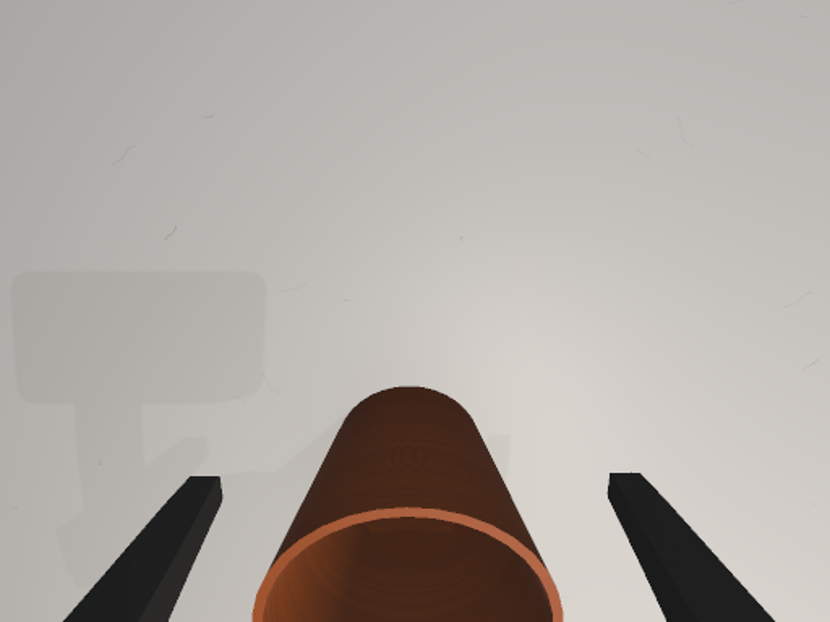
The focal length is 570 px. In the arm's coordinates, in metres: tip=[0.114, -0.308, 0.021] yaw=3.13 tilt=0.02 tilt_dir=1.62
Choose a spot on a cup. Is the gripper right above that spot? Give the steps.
Cup: at (407, 558)
Spot straight below the gripper: (413, 349)
Offset right in the image ≈ -0.003 m
Offset up in the image ≈ -0.080 m
Image right, in the arm's axes = (cos(yaw), sin(yaw)) = (cos(3.13), sin(3.13)) = (-1.000, 0.012)
Image up, in the arm's axes = (-sin(yaw), cos(yaw)) = (-0.012, -1.000)
Move = offset right × image right + offset up × image up = -0.003 × (-1.000, 0.012) + (-0.080) × (-0.012, -1.000) = (0.004, 0.080) m
Goal = tip + move = (0.114, -0.308) + (0.004, 0.080) = (0.118, -0.228) m
Distance to move = √(0.004² + 0.080²) = 0.080 m
Lined up (within 0.02 m)? 0.080 ≥ 0.02, so no
